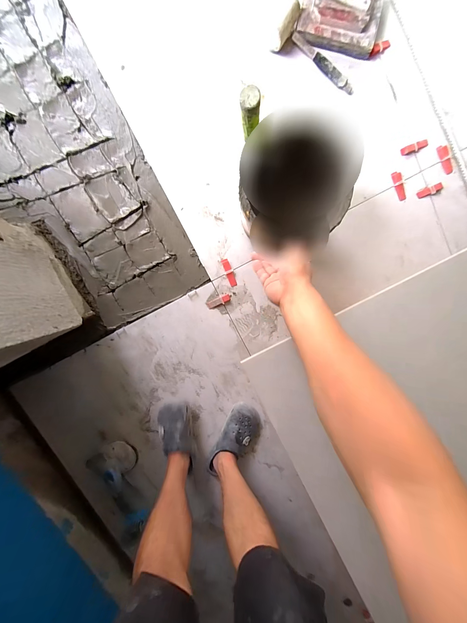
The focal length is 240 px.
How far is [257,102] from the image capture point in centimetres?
37.7

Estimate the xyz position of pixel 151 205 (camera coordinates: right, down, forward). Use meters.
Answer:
(-0.253, -0.326, 0.735)

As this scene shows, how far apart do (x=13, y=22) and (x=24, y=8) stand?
0.05 metres

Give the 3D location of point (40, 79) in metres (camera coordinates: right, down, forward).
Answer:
(-0.554, -0.665, 0.684)

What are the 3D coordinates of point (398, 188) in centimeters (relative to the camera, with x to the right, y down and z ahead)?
(51.8, -38.5, 74.9)

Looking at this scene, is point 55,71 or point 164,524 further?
point 55,71

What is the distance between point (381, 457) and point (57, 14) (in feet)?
4.00

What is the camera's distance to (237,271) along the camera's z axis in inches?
30.13

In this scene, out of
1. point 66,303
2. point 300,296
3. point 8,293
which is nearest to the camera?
point 300,296

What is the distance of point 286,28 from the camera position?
635 millimetres

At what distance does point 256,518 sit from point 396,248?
873 millimetres

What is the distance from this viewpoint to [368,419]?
22.8 cm

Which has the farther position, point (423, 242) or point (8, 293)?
point (423, 242)

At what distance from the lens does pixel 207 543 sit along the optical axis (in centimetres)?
98.7

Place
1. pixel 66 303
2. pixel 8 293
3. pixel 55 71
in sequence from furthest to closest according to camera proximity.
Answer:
pixel 55 71, pixel 66 303, pixel 8 293

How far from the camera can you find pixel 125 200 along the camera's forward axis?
2.391ft

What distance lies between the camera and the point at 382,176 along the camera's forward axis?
745 millimetres

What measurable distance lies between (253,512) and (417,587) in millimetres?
482

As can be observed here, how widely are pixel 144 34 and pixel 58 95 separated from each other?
0.30 meters

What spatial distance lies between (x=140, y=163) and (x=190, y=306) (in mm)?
459

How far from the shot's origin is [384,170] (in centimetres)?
74.4

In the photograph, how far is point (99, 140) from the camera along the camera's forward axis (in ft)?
2.32

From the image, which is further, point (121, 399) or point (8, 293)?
point (121, 399)
